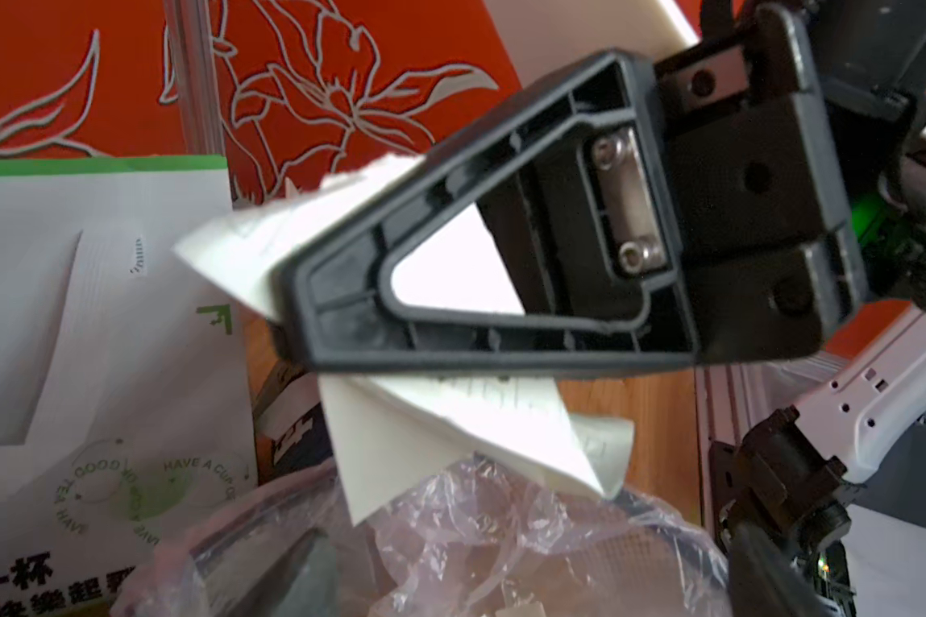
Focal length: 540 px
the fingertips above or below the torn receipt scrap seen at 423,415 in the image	Below
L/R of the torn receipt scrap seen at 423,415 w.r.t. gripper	Left
